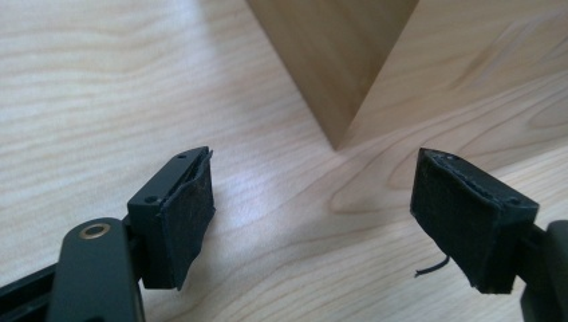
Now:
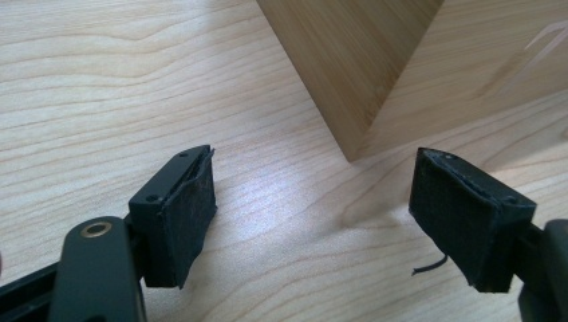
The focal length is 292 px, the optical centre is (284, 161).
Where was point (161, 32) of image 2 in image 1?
[148, 27]
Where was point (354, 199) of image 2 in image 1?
[340, 186]
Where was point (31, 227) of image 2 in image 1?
[29, 221]
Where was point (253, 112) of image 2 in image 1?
[243, 105]
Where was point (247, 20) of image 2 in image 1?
[233, 14]
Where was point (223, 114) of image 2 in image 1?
[213, 108]
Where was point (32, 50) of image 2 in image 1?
[16, 45]
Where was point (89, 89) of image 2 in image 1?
[78, 84]
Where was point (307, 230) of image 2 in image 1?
[297, 216]
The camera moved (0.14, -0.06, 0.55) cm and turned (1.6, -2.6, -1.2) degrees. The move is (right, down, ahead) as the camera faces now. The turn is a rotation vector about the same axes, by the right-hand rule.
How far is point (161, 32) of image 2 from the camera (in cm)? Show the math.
Match in image 1: (148, 27)
Lens distortion: small
With the camera's turn undone = (148, 27) rotated by (-1.6, 2.6, 1.2) degrees = (168, 37)
Parallax in x = 168 − 161 = 7 px, too small to triangulate
Depth by eye ≈ 14.5 cm
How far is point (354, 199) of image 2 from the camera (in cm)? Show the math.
Match in image 1: (340, 186)
Lens distortion: small
With the camera's turn undone = (340, 186) rotated by (-1.6, 2.6, 1.2) degrees = (353, 196)
Parallax in y = 196 − 199 = -3 px, too small to triangulate
Depth by eye ≈ 11.0 cm
